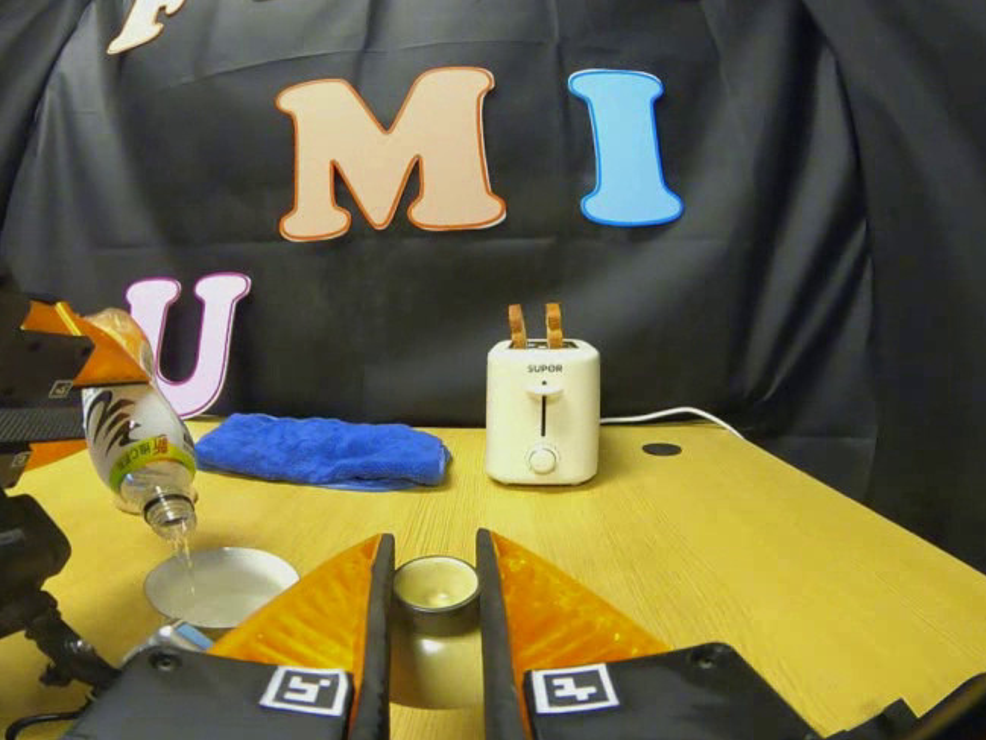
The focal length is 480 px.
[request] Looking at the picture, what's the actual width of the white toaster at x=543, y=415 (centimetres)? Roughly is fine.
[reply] 12 cm
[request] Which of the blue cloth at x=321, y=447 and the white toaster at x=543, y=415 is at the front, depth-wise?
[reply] the white toaster
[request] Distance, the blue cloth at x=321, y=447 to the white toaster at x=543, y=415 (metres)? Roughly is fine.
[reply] 0.29 m
